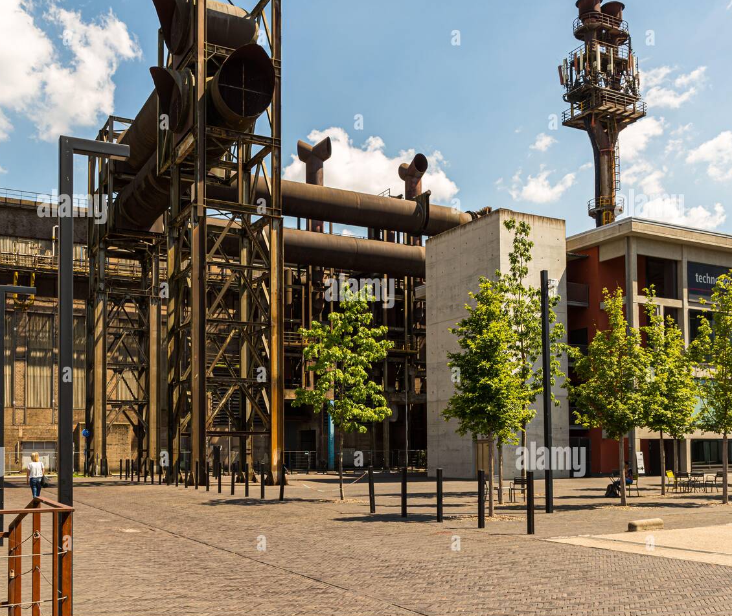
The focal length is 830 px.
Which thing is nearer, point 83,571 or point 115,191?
point 83,571

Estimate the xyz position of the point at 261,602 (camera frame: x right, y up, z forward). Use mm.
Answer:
(-1274, -3579, 9996)

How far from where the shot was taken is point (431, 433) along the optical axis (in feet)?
153

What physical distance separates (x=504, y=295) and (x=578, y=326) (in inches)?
1087

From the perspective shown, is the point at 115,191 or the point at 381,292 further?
the point at 381,292

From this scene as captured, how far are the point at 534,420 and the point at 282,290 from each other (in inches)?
582

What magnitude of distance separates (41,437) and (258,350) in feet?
70.2

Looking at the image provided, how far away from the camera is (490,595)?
10432 mm

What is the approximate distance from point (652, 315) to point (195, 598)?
22168 mm

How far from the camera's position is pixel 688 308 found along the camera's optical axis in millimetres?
50255

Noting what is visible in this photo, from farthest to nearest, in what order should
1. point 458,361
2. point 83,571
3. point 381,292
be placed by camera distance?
point 381,292 → point 458,361 → point 83,571

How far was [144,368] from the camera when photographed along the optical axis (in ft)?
166

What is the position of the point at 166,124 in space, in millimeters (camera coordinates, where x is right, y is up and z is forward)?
(-9301, 8558, 38539)

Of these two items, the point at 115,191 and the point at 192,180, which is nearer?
the point at 192,180

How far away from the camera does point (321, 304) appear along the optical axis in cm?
6061

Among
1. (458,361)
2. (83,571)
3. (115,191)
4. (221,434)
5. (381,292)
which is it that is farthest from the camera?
(381,292)

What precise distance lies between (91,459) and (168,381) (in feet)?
39.4

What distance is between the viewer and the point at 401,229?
2082 inches

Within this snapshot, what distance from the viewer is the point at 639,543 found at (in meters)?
16.1

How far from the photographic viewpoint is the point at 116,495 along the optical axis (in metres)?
30.4

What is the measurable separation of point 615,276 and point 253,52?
25881 mm

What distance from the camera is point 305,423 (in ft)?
202

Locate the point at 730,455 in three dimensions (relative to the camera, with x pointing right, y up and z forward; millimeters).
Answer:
(22777, -9195, 51727)
